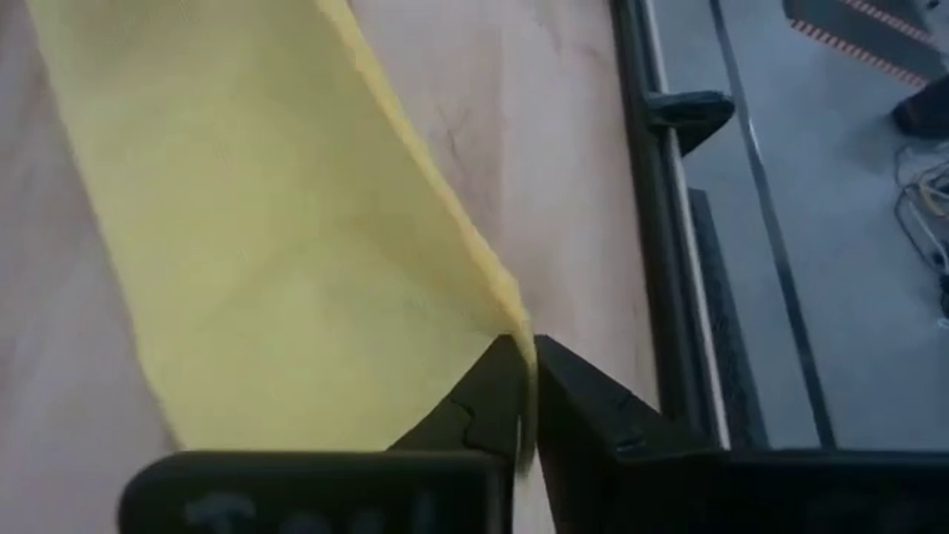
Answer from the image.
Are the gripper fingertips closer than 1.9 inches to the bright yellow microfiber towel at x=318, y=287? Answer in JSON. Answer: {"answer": false}
